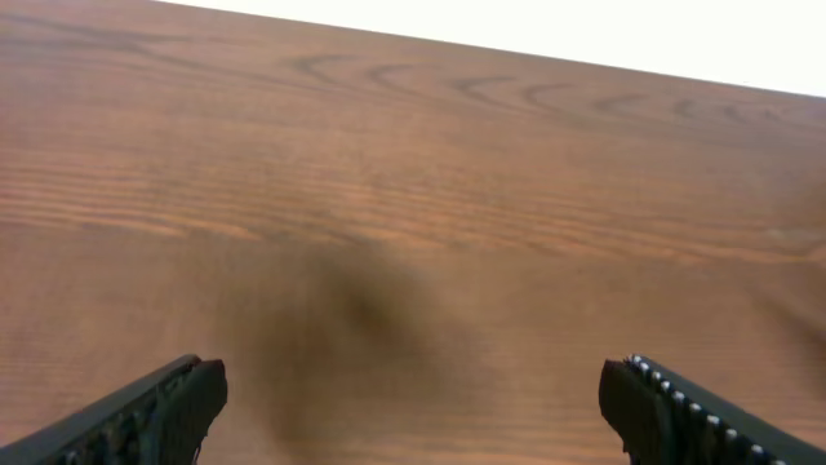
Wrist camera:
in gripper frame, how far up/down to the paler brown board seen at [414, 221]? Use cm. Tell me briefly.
The gripper should go 9.2 cm down.
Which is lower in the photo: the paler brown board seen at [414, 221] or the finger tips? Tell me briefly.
The finger tips are lower in the photo.
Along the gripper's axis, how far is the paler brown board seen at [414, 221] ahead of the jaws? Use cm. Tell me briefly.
Close to 29.0 cm.
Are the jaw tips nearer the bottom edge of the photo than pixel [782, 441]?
No.
